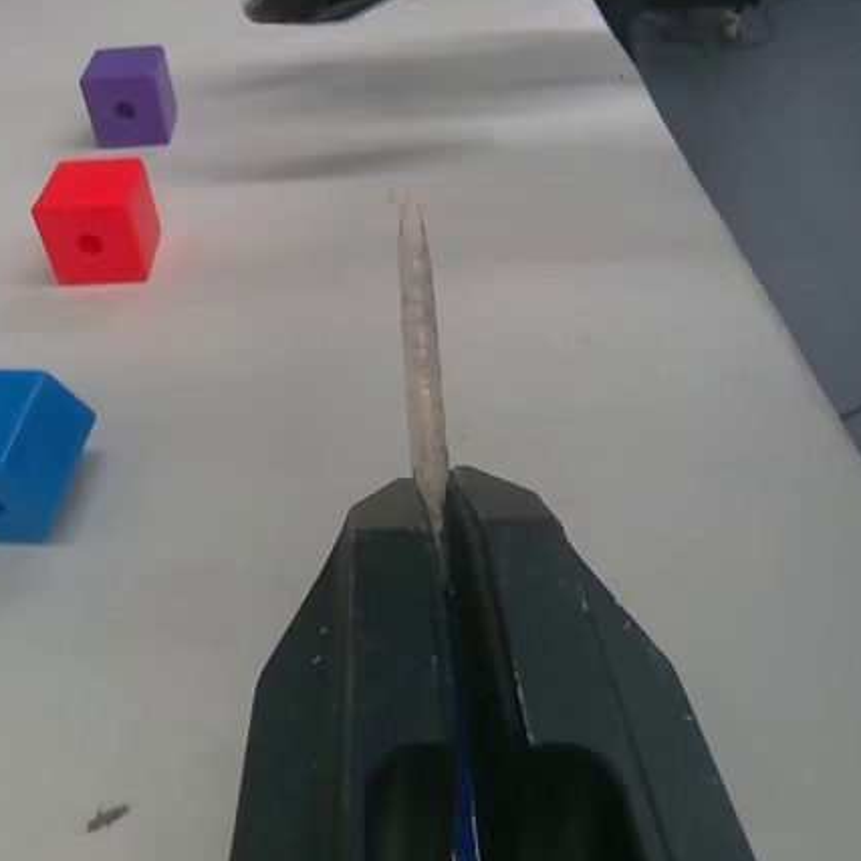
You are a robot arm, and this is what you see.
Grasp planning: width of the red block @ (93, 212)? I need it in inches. 1.5in
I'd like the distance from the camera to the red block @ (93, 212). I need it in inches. 9.1in
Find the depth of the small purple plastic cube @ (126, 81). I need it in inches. 11.6in
